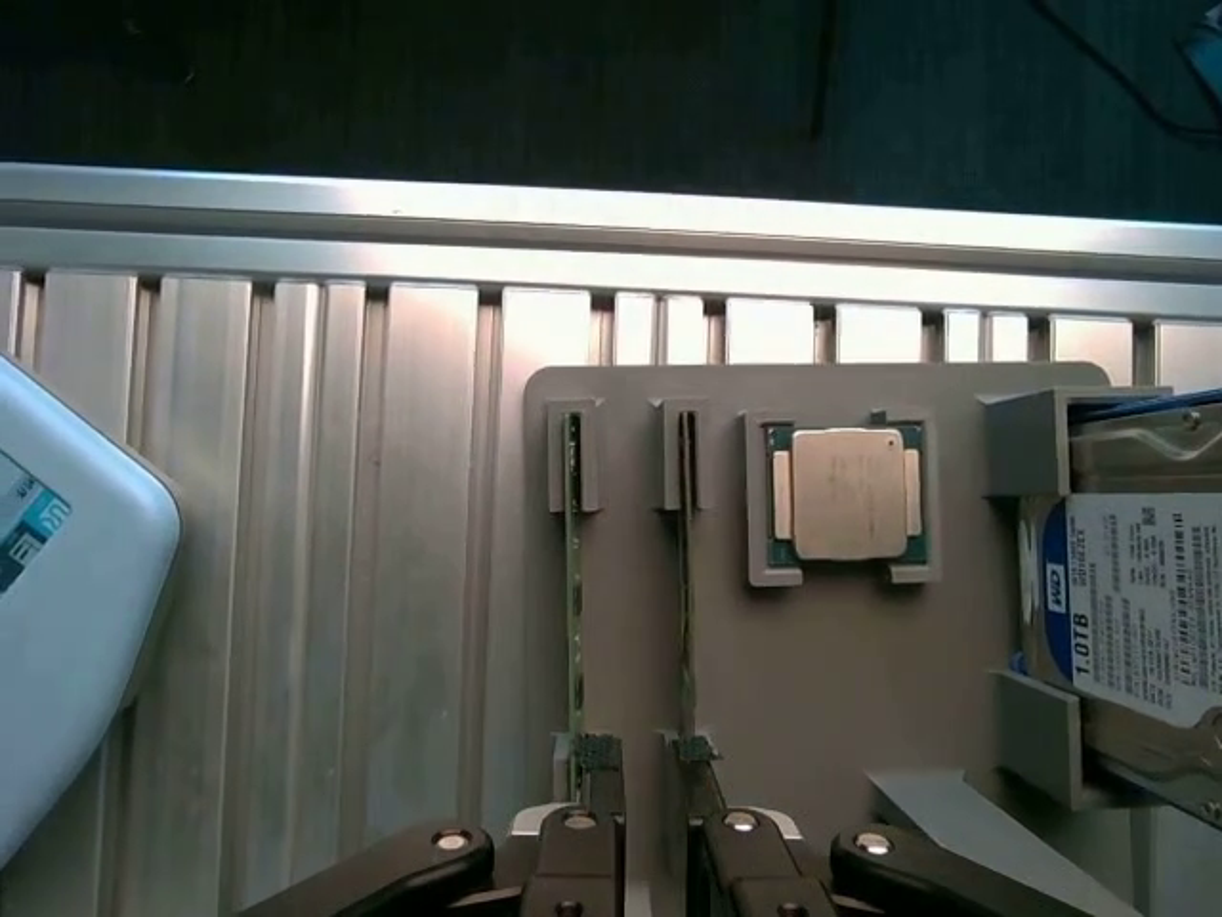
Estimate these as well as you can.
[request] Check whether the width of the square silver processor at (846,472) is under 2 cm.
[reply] nope
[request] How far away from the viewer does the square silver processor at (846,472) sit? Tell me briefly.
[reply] The square silver processor at (846,472) has a depth from the camera of 24.5 cm.
